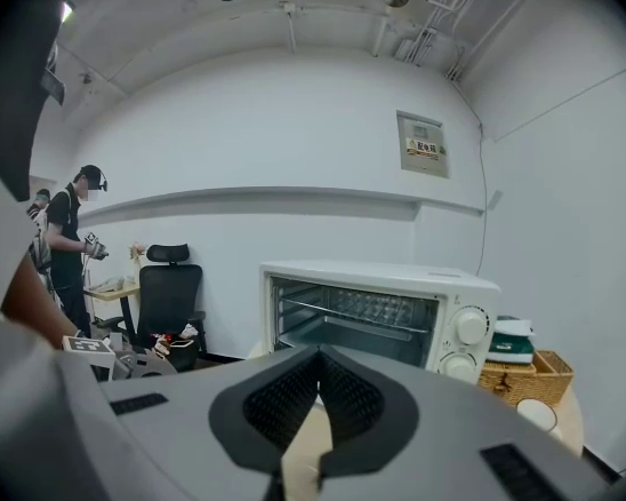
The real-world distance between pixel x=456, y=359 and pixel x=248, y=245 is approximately one hundred thirty-two centimetres.
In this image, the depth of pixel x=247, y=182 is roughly one hundred fourteen centimetres.
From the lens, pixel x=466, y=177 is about one hundred eleven centimetres away.
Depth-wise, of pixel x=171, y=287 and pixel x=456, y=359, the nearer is pixel x=456, y=359.
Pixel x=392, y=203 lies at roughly one hundred twenty-six centimetres from the camera.
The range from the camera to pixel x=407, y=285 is twenty-one centimetres.
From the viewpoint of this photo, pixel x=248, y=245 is one hundred twenty-eight centimetres away.
